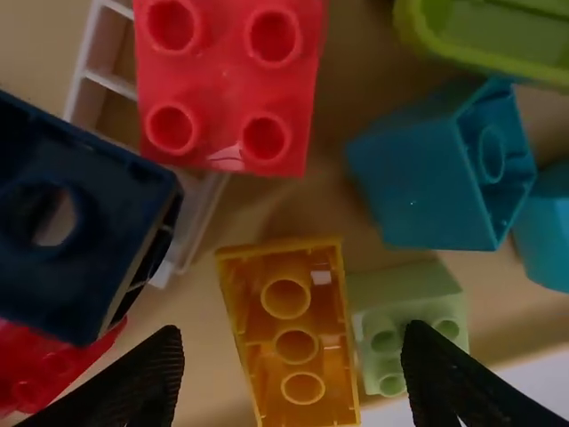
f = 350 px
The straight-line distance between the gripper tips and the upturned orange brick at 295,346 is 0.007 m.
